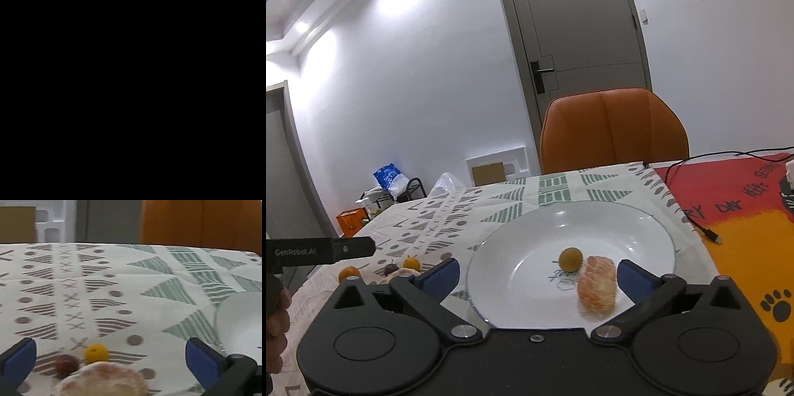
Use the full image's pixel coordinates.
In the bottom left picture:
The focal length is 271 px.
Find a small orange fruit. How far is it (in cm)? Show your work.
Location: (96, 353)
Edges: (83, 355), (108, 351)
Apparent size = sqrt((108 - 83)^2 + (355 - 351)^2) = 25 px
Real size: about 2.6 cm
Depth = focal length * real size / apparent size = 271 * 2.6 / 25 = 28.2 cm
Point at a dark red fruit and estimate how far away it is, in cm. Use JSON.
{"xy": [66, 364], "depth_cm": 24.7}
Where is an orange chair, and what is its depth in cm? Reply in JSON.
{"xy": [204, 206], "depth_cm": 81.6}
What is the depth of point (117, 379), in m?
0.241
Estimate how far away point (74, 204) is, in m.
1.685
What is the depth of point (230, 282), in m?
0.445
